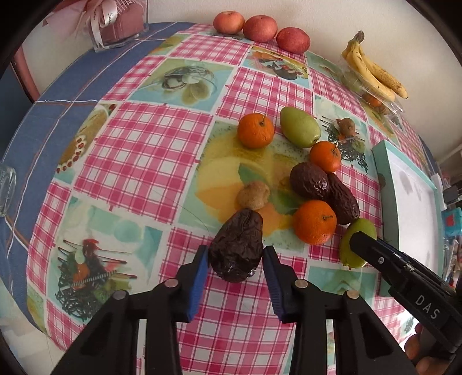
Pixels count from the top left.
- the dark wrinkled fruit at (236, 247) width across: 3.5 cm
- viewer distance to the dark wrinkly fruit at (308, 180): 13.7 cm
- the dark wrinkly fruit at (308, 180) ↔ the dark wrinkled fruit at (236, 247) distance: 8.1 cm
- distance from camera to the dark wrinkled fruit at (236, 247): 11.1 cm
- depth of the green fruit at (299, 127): 15.3 cm
